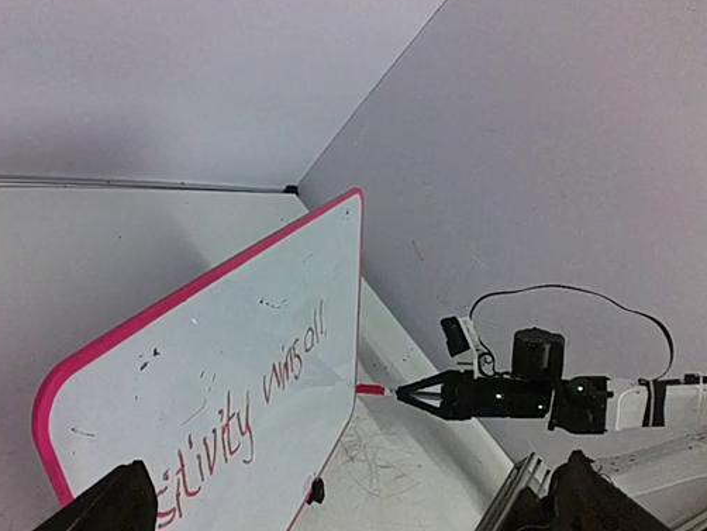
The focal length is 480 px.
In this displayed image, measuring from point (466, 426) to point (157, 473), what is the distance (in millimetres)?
681

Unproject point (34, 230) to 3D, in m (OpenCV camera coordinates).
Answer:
(-0.394, -0.041, 0.502)

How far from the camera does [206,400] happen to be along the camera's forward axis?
10.24 inches

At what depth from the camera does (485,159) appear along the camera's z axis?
2.724 feet

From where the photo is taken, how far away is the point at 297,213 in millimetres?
958

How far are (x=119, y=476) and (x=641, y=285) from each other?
803 mm

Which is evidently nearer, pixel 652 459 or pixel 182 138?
pixel 652 459

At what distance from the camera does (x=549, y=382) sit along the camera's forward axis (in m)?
0.574

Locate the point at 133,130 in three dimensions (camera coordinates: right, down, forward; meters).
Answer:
(-0.327, -0.198, 0.640)

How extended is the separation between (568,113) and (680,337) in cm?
42.4

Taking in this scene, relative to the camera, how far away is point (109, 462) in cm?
18.1

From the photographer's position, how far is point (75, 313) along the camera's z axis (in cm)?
47.0

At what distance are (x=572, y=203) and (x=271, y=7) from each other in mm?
575

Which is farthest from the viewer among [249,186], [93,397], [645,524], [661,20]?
[249,186]

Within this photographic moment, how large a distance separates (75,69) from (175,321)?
18.44 inches

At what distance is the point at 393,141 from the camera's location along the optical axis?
929mm

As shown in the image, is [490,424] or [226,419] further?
[490,424]

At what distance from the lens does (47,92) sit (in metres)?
0.492

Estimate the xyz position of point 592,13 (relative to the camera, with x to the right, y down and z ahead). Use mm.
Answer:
(415, -434, 681)

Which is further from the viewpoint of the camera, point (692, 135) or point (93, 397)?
point (692, 135)

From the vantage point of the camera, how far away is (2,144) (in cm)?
49.7

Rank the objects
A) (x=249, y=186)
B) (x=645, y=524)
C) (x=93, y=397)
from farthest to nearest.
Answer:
(x=249, y=186) → (x=93, y=397) → (x=645, y=524)

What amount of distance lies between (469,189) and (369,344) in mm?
333
